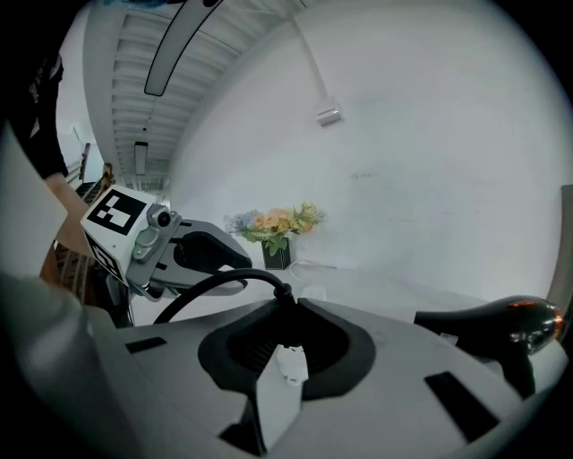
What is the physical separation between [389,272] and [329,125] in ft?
1.92

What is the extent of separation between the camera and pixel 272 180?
0.64 m

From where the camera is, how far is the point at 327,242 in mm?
513

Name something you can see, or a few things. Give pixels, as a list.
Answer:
- black cord [216,279]

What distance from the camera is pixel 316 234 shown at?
1.759ft

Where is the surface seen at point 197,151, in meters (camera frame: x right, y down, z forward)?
(-1.028, -0.916, 1.248)

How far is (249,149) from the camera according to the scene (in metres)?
0.72

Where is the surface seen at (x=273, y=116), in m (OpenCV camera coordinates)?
(-0.072, -0.601, 0.586)

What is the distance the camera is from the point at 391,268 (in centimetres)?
38.0

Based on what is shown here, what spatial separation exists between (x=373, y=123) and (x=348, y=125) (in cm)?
9.1

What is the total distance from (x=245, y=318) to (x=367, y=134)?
574 millimetres

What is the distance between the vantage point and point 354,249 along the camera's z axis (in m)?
0.45

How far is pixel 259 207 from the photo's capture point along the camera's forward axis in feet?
2.34

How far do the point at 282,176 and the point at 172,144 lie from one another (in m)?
3.24

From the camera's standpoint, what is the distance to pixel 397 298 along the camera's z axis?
259 millimetres

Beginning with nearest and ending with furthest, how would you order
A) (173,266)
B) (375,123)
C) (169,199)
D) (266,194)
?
(173,266) → (375,123) → (266,194) → (169,199)

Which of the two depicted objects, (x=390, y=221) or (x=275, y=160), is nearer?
(x=390, y=221)

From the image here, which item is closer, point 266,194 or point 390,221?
point 390,221
